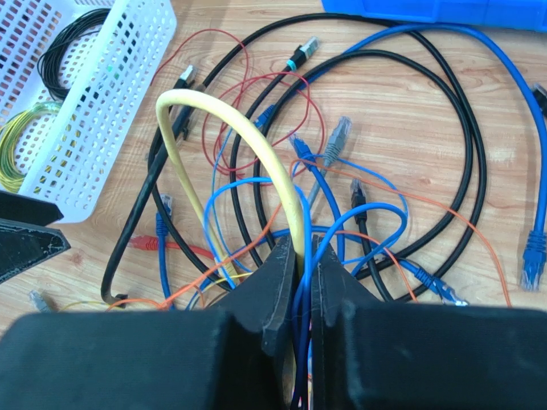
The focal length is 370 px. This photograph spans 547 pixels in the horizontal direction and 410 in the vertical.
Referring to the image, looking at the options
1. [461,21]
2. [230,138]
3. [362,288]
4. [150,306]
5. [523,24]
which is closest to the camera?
[362,288]

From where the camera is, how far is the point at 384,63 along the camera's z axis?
0.354 meters

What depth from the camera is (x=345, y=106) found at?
0.356m

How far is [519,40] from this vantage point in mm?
313

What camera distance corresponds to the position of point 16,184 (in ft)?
1.519

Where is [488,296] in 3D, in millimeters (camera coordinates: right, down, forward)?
(163, 70, 266)

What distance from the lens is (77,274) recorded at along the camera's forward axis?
412 millimetres

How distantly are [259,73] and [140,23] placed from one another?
0.436 feet

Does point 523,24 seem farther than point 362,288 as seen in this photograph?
Yes

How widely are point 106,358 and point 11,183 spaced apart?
52.9cm

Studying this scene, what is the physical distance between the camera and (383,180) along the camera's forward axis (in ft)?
1.048

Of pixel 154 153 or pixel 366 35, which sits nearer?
pixel 366 35

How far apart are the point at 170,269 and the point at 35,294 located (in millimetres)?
166

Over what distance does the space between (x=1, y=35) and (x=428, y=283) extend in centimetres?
58.3

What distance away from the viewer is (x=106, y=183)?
43.5cm

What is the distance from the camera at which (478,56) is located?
1.059ft

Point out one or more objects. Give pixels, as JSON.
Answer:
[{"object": "thick yellow cable", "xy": [227, 117]}]

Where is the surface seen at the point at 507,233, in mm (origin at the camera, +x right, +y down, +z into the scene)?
(184, 22, 273)
